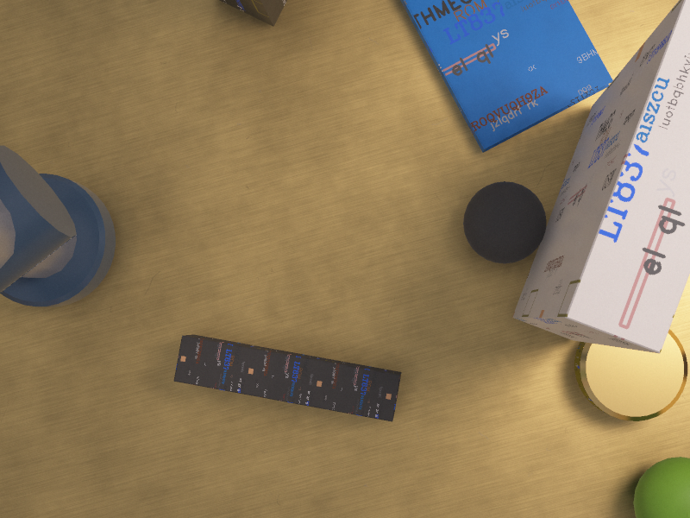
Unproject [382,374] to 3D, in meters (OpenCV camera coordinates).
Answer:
(0.030, 0.093, 0.766)

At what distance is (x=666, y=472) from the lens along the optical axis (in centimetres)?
73.6

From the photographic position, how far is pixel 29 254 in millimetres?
689

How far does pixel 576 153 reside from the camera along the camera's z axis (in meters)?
0.79

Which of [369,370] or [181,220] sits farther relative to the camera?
[181,220]

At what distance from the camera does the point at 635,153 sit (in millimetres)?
516

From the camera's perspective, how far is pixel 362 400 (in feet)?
2.51

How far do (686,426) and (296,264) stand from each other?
352 millimetres

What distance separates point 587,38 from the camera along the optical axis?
79.5cm

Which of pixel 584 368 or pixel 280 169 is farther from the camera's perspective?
pixel 280 169

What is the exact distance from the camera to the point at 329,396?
0.77 meters

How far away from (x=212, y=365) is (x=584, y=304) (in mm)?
360

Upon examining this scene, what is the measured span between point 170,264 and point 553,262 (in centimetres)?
34.1

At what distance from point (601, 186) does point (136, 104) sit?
1.459 ft

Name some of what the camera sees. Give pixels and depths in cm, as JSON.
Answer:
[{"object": "ball", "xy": [504, 222], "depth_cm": 74.3}, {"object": "box", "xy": [288, 376], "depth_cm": 77.1}, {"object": "can", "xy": [631, 378], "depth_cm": 75.9}]

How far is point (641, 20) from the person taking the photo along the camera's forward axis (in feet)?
2.66

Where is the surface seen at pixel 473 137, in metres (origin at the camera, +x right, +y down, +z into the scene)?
(0.110, -0.104, 0.816)

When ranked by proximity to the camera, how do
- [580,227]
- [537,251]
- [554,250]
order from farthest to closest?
[537,251], [554,250], [580,227]
